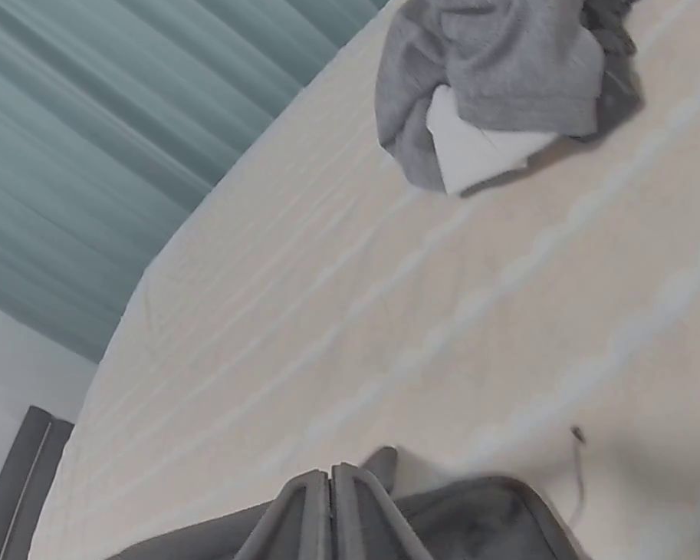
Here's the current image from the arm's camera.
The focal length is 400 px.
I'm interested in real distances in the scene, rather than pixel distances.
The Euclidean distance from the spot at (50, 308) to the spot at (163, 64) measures 164.5 cm.
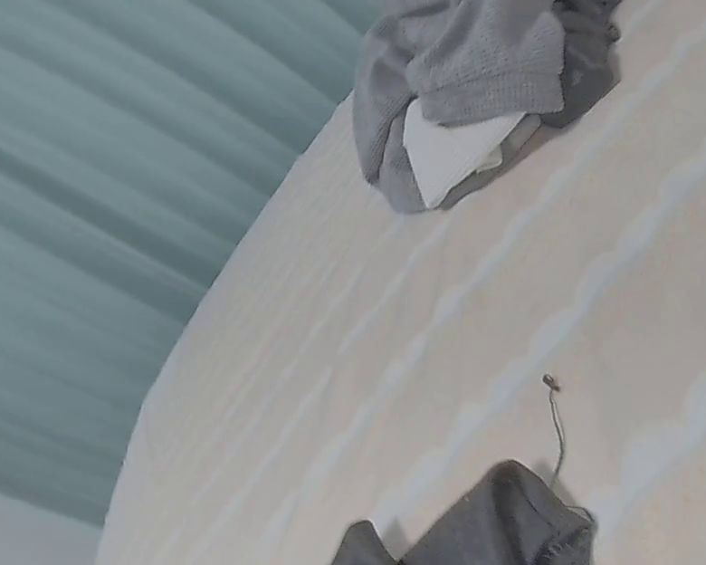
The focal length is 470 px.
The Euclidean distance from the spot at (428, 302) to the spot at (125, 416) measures 205.5 cm.
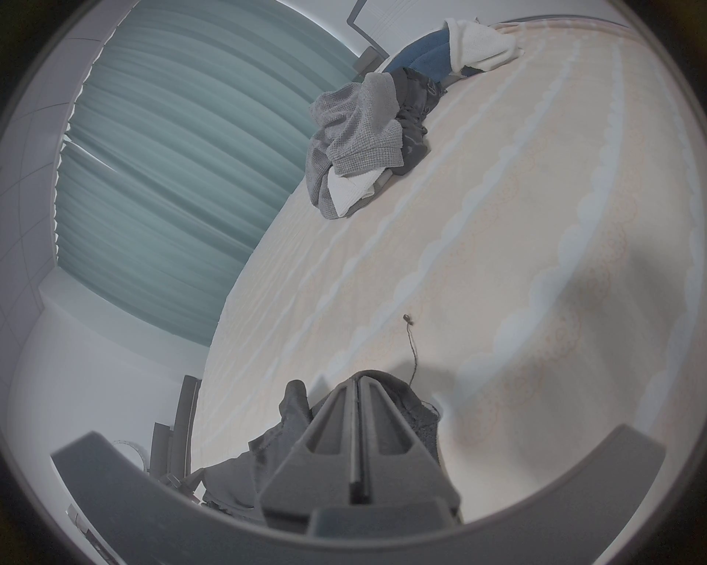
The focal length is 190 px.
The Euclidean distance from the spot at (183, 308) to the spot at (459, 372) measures 247.6 cm.
